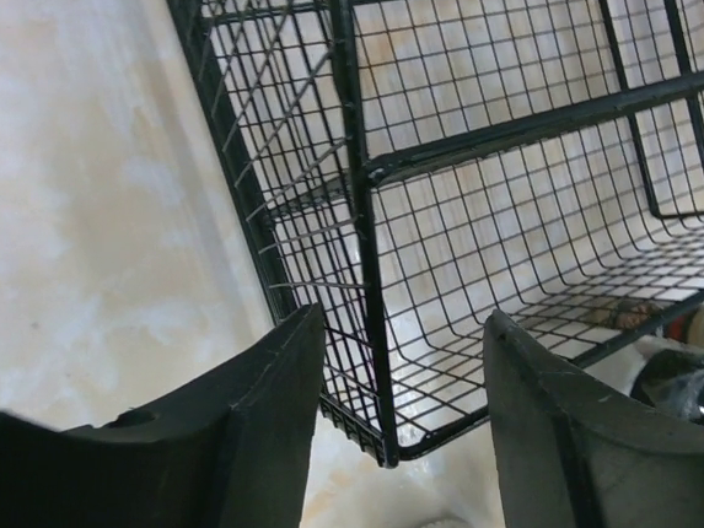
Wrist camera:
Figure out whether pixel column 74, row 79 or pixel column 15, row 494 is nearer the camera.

Pixel column 15, row 494

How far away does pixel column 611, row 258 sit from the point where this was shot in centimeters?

Roughly 31.0 centimeters

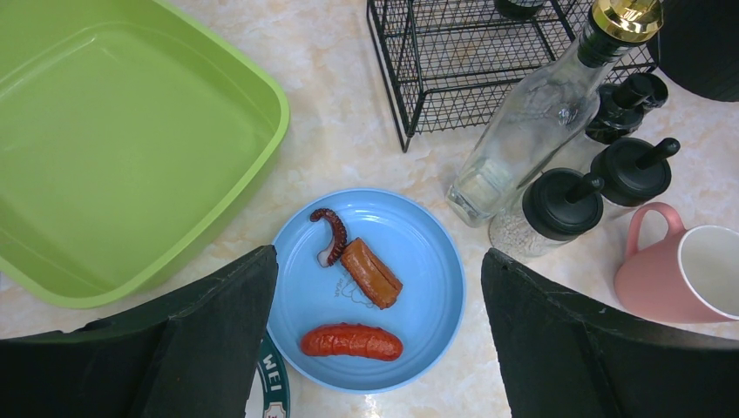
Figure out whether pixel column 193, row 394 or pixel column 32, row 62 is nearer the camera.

Pixel column 193, row 394

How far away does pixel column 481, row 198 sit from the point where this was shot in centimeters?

Roughly 36.8 centimeters

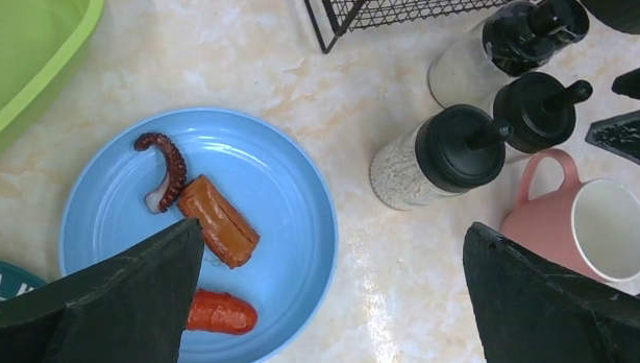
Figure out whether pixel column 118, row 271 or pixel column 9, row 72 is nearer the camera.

Pixel column 118, row 271

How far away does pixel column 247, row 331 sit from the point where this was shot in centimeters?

Roughly 33.1 centimeters

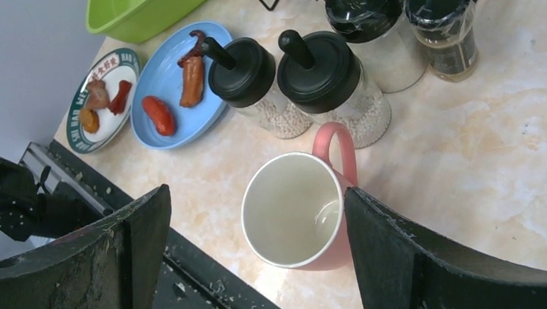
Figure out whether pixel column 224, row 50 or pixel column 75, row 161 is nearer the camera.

Pixel column 224, row 50

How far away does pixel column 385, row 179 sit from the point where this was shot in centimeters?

Roughly 32.7 centimeters

